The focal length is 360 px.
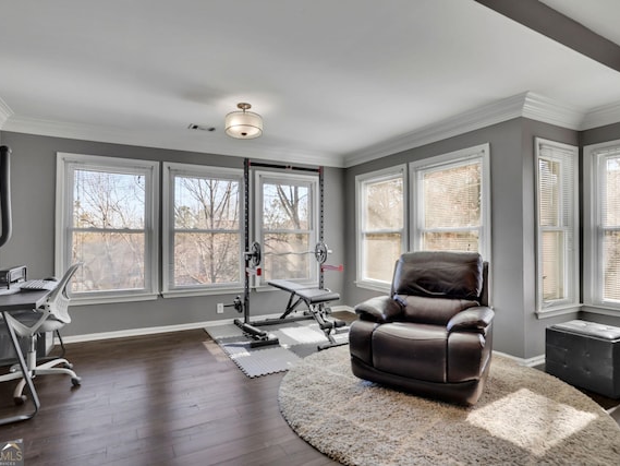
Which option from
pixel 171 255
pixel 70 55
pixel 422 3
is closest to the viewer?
pixel 422 3

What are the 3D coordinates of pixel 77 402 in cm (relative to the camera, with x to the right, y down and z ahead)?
(-166, 121, 253)

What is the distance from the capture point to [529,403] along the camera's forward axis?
2.51m

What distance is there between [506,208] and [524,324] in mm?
1105

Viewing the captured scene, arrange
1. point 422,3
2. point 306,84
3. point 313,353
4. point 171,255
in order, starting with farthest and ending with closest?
point 171,255 > point 313,353 > point 306,84 > point 422,3

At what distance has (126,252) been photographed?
4.26 meters

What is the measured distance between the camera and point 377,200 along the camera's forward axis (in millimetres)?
5244

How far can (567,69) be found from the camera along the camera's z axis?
2.78 meters

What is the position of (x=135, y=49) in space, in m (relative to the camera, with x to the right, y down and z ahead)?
(-1.19, -1.25, 2.41)

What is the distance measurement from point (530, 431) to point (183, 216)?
4.04m

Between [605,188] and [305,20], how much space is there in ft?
11.2

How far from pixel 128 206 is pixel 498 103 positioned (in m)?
4.18

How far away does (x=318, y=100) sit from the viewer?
3.40 metres

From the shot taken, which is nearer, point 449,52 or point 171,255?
point 449,52

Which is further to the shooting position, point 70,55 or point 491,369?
point 491,369

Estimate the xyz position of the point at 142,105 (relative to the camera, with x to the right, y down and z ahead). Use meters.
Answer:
(-1.62, -1.23, 3.43)

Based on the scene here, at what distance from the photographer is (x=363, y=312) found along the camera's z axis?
2925 mm

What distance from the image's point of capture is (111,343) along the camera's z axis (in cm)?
394

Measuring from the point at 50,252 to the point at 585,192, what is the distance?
5.75m

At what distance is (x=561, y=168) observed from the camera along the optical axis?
3.68 m

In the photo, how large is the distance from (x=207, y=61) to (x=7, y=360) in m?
3.22

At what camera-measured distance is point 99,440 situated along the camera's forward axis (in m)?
2.06

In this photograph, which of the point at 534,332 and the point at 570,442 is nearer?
the point at 570,442
